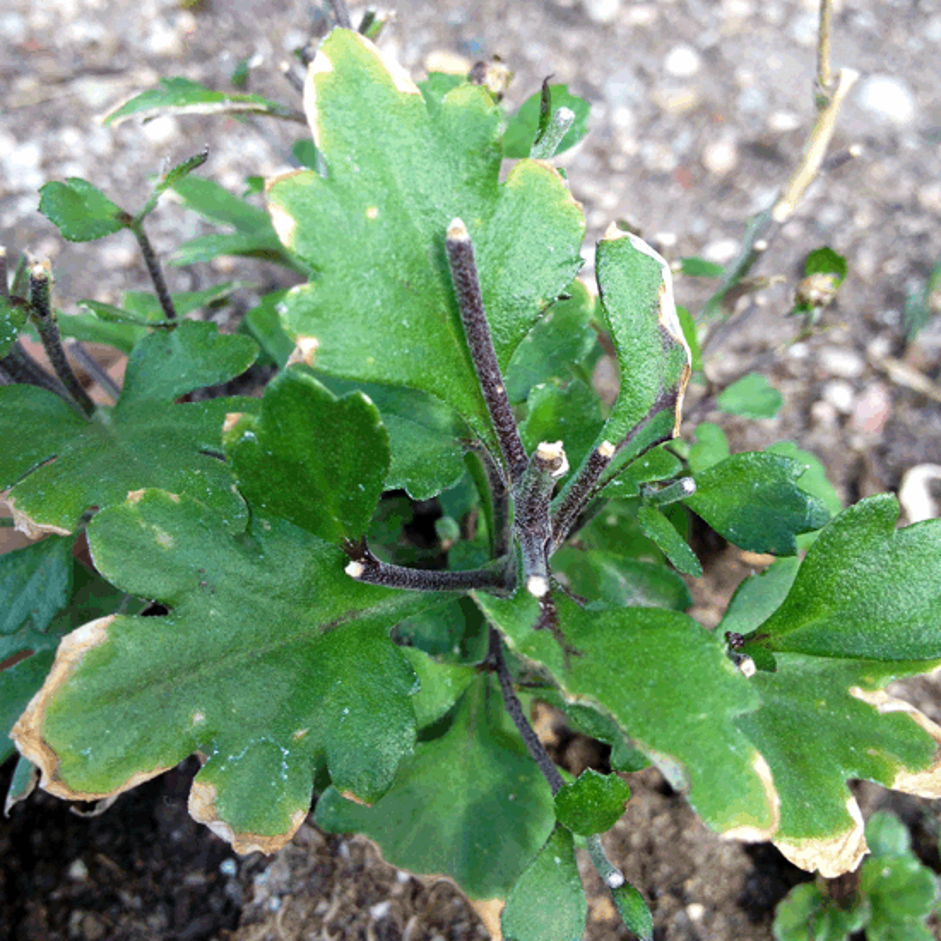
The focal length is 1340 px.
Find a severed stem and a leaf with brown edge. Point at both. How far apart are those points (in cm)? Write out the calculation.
Severed stem: pixel (483, 346), depth ≈ 14.9 cm
Leaf with brown edge: pixel (226, 673), depth ≈ 15.6 cm
Difference in the image plane ≈ 4.8 cm
Depth difference = 15.6 - 14.9 = 0.7 cm
Distance = sqrt(difference in the image plane^2 + depth difference^2) = sqrt(4.8^2 + 0.7^2) = 4.9 cm
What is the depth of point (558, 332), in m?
0.187
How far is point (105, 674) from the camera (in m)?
0.148
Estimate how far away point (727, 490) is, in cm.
16.9
